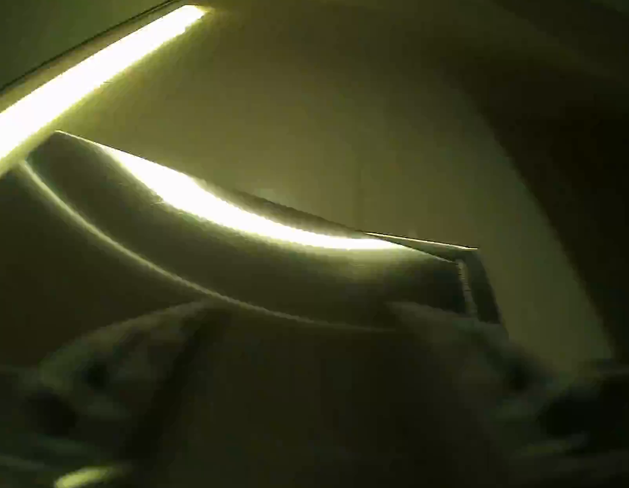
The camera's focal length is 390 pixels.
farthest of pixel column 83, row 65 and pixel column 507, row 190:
pixel column 83, row 65
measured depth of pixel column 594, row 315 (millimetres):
339
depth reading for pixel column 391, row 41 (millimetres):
969
